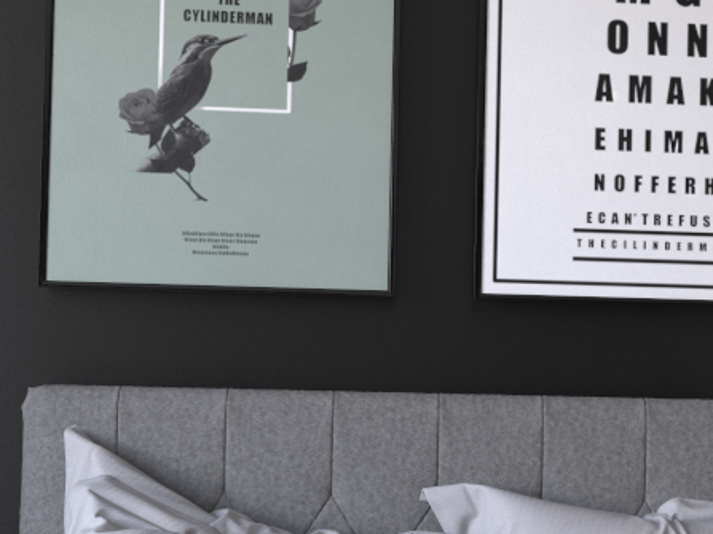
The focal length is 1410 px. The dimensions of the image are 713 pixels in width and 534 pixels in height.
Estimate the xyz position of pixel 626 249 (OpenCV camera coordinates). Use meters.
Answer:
(0.62, -0.04, 3.23)

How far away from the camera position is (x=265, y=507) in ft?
9.97

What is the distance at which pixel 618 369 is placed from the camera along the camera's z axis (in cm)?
325

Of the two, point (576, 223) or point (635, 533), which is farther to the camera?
point (576, 223)

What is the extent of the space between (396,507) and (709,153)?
109 centimetres

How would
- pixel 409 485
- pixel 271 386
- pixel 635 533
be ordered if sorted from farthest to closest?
pixel 271 386, pixel 409 485, pixel 635 533

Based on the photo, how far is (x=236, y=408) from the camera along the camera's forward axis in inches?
122

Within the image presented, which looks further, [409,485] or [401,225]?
[401,225]

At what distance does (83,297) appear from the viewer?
3276 millimetres

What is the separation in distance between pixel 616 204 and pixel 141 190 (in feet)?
3.53

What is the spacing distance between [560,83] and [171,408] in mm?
1148

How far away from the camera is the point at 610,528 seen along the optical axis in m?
2.86

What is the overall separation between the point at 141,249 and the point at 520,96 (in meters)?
0.93

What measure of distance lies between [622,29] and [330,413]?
3.66 feet

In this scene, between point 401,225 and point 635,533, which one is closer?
point 635,533

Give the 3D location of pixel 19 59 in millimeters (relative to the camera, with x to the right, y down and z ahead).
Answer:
(-754, -462, 3342)

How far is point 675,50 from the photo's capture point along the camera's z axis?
3280 millimetres

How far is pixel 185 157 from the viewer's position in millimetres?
3262

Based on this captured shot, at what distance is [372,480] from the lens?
3.05 metres

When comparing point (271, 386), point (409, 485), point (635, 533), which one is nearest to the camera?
point (635, 533)

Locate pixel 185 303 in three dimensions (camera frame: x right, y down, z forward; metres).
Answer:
(-0.39, 0.09, 3.27)

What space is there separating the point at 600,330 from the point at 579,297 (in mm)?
107

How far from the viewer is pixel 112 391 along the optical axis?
311 centimetres
